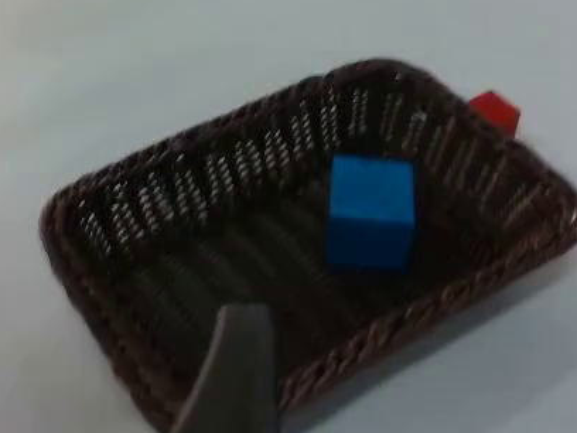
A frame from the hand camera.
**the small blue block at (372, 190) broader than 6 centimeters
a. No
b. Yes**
a

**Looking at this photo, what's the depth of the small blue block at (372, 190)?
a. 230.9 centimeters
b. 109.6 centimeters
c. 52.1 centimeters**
c

